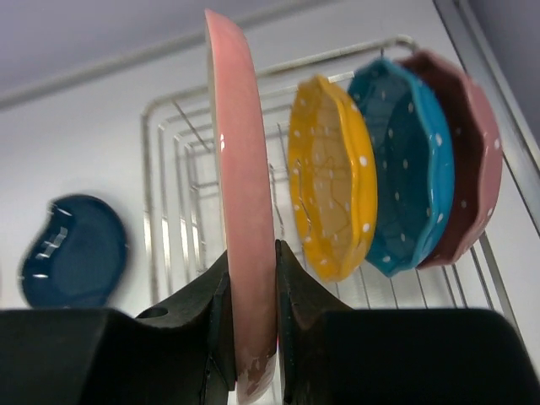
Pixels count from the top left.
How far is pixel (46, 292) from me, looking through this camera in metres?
Around 0.432m
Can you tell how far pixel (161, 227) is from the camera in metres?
Around 0.451m
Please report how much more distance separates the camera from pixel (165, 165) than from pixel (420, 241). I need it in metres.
Around 0.232m
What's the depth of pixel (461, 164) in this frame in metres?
Around 0.229m
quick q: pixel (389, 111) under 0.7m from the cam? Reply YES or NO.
YES
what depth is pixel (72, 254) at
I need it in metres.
Around 0.446m
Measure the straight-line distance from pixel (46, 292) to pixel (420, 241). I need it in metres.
Around 0.454m
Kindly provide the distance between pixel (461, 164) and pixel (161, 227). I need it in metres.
Around 0.362m
